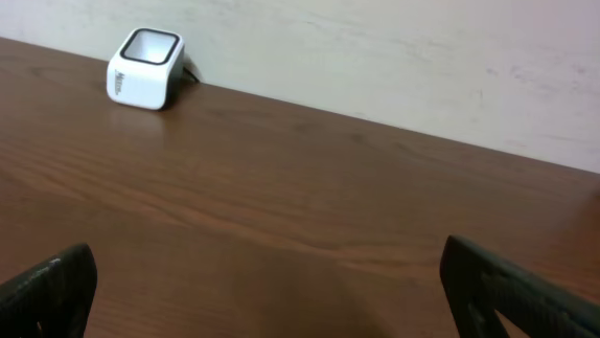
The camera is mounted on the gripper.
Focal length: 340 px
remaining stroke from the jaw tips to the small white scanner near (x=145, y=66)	41.2 centimetres.
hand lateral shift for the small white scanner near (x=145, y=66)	Left by 16.9 centimetres.
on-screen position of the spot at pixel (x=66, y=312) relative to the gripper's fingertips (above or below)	Below.
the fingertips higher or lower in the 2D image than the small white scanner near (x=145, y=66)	Lower.
